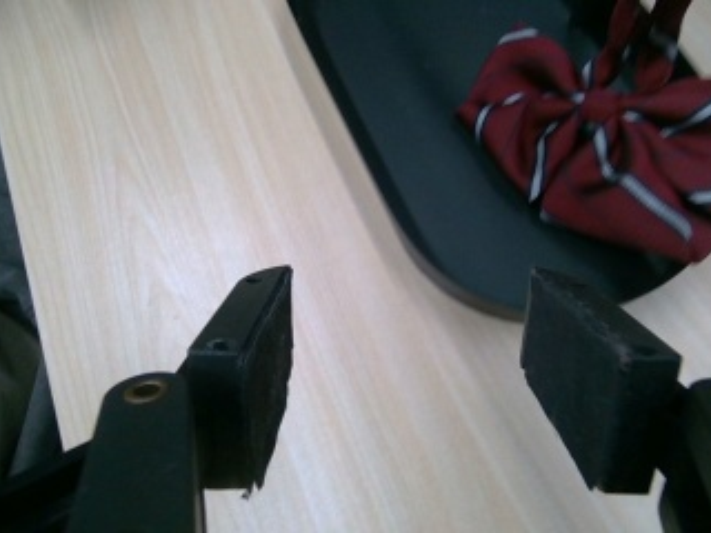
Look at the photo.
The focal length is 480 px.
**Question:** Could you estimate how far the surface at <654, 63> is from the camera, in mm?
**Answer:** approx. 204 mm

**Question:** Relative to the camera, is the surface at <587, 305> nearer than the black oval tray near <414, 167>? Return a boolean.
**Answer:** true

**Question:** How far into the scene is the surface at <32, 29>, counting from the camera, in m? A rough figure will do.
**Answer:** approx. 0.33 m

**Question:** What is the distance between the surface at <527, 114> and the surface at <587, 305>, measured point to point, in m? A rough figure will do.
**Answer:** approx. 0.18 m

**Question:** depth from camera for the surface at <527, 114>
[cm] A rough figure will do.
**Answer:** approx. 23 cm

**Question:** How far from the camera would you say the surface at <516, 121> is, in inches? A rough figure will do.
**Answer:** approx. 9 in

